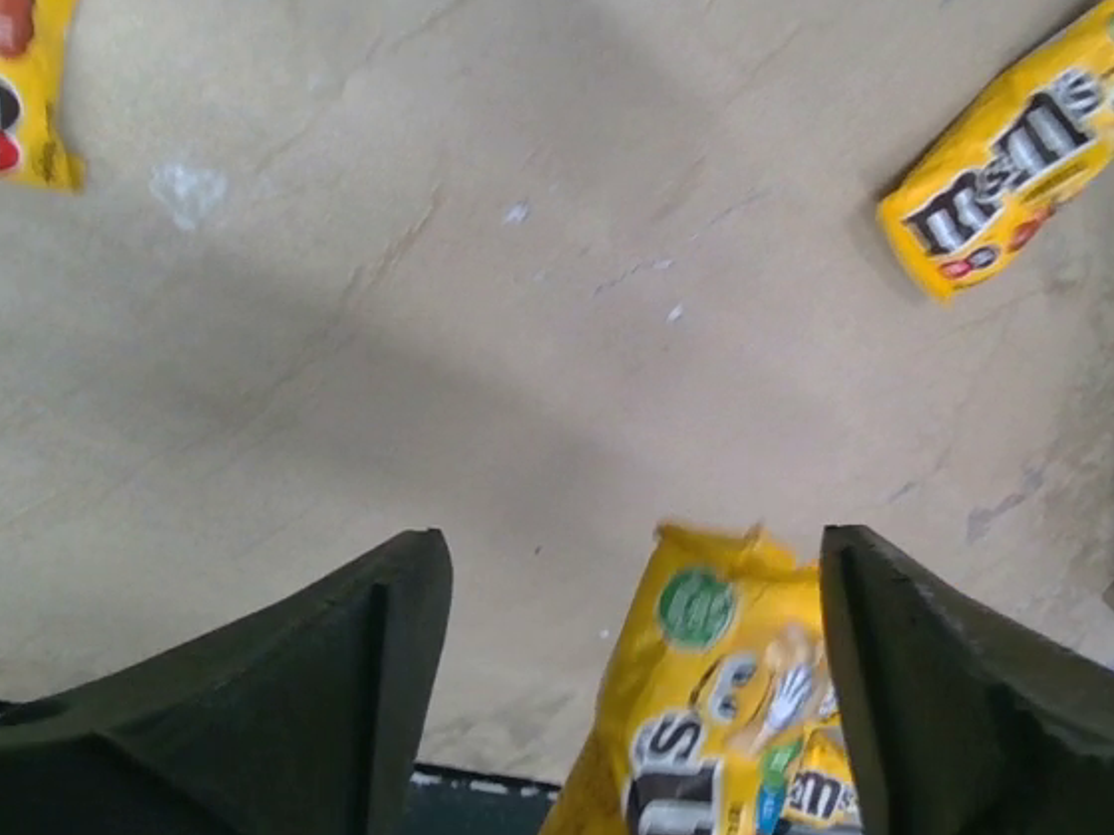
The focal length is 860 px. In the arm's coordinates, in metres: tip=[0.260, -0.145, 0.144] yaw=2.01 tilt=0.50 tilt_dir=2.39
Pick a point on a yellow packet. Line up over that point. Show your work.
Yellow packet: pixel (1099, 92)
Where the gripper would land: (437, 229)
Error right in the image ≈ 0.220 m
Error up in the image ≈ 0.018 m
Image right, in the arm's axes = (cos(yaw), sin(yaw)) = (cos(2.01), sin(2.01)) = (-0.425, 0.905)
Image up, in the arm's axes = (-sin(yaw), cos(yaw)) = (-0.905, -0.425)
Move = error right × image right + error up × image up = 0.220 × (-0.425, 0.905) + 0.018 × (-0.905, -0.425) = (-0.110, 0.191) m
New position = tip + move = (0.260, -0.145) + (-0.110, 0.191) = (0.150, 0.046) m
Distance to move = √((-0.110)² + 0.191²) = 0.220 m
Lined up before moving (within 0.02 m)? 0.220 ≥ 0.02, so no
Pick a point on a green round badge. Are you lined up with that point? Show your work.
Green round badge: pixel (695, 605)
Where the gripper would land: (437, 229)
Error right in the image ≈ 0.010 m
Error up in the image ≈ -0.017 m
Image right, in the arm's axes = (cos(yaw), sin(yaw)) = (cos(2.01), sin(2.01)) = (-0.425, 0.905)
Image up, in the arm's axes = (-sin(yaw), cos(yaw)) = (-0.905, -0.425)
Move = error right × image right + error up × image up = 0.010 × (-0.425, 0.905) + (-0.017) × (-0.905, -0.425) = (0.011, 0.016) m
New position = tip + move = (0.260, -0.145) + (0.011, 0.016) = (0.271, -0.129) m
Distance to move = √(0.011² + 0.016²) = 0.019 m
Lined up (within 0.02 m)? 0.019 < 0.02, so yes
